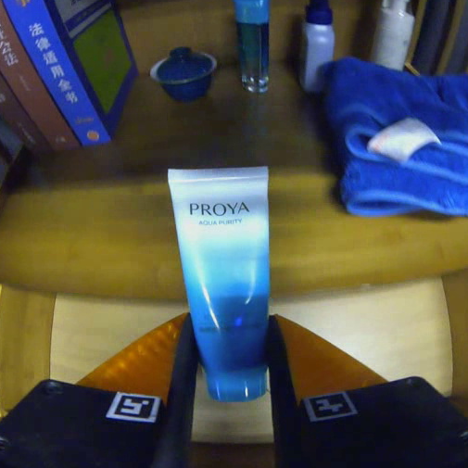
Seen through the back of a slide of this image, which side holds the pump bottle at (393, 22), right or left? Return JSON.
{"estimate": "left"}
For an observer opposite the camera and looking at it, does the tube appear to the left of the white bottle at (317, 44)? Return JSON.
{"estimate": "no"}
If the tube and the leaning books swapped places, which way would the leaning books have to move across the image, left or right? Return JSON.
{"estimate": "right"}
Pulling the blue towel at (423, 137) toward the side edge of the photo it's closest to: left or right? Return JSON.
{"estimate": "right"}
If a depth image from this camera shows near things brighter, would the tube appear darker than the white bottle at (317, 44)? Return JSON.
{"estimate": "no"}
